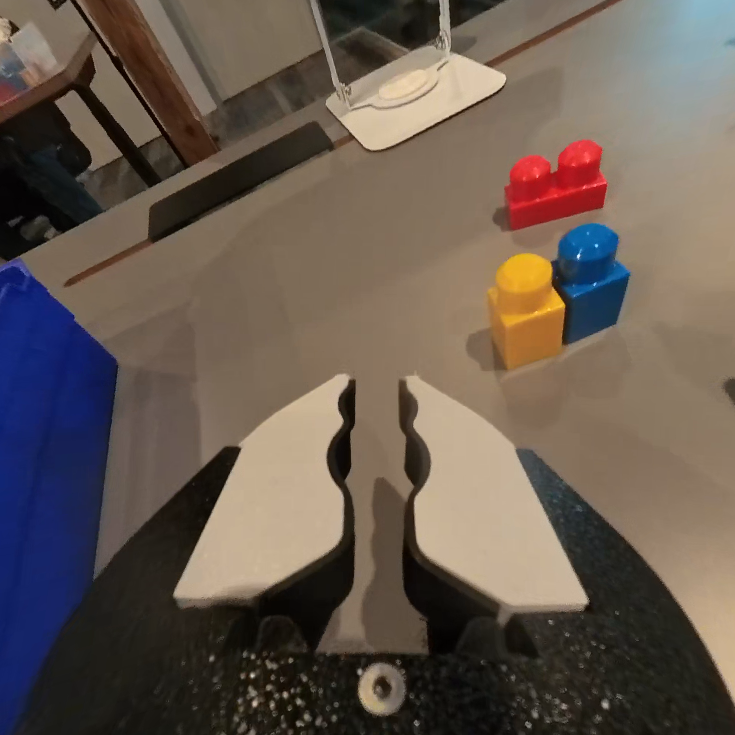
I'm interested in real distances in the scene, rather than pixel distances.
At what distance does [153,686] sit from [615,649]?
0.064 m

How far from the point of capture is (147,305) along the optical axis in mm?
427

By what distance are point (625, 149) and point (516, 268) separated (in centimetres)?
21.5

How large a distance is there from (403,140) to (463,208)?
161mm

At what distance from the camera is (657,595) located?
5.9cm

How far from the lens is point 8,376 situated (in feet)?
0.822

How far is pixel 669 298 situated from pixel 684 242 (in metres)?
0.049

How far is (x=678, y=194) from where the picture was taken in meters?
0.283

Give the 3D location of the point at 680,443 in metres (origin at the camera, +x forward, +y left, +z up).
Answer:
(0.182, -0.148, -0.038)

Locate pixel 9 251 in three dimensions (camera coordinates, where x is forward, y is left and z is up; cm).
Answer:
(194.0, 161.8, 50.2)

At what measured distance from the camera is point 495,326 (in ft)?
0.784

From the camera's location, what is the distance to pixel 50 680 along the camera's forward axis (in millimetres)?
50

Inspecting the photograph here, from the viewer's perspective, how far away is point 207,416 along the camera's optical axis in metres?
0.298

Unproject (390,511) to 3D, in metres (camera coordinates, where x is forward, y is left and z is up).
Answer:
(0.207, -0.013, -0.079)

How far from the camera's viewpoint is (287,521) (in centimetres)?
7.4

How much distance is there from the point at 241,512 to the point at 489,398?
18.2 cm

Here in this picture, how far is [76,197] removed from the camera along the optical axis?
187.2 centimetres
